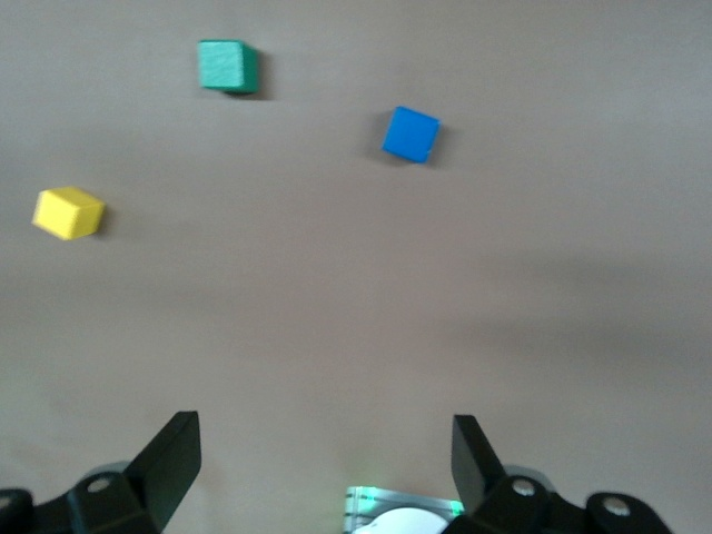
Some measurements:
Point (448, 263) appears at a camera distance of 55.8cm.
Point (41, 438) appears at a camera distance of 73.2cm.
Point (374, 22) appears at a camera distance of 48.7cm.
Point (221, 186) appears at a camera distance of 56.5cm.
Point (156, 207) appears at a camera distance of 58.4cm.
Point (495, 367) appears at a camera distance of 59.3cm.
